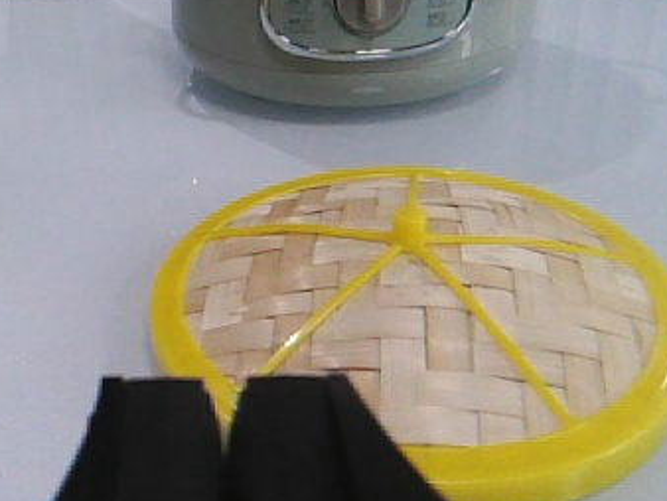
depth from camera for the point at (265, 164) approx. 0.561 m
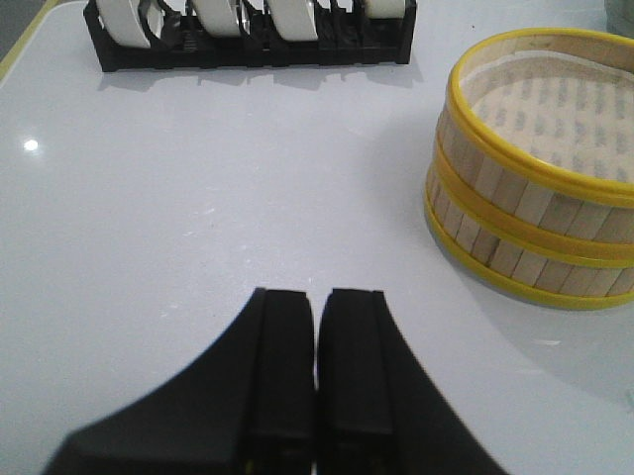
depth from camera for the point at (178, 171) approx. 0.506 m
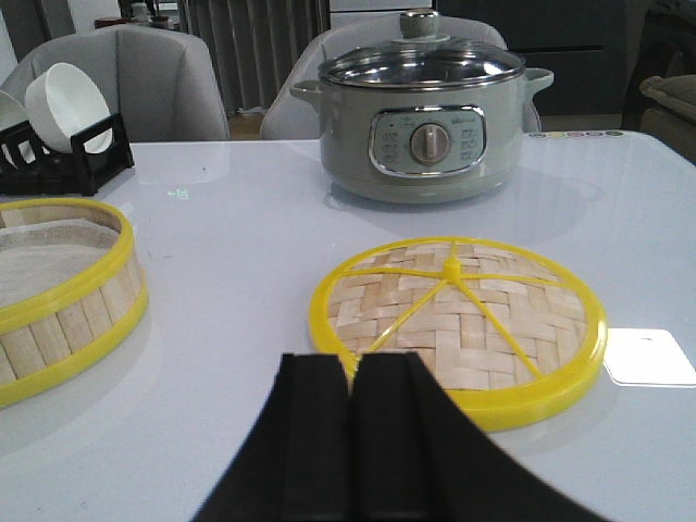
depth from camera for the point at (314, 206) approx. 0.641 m
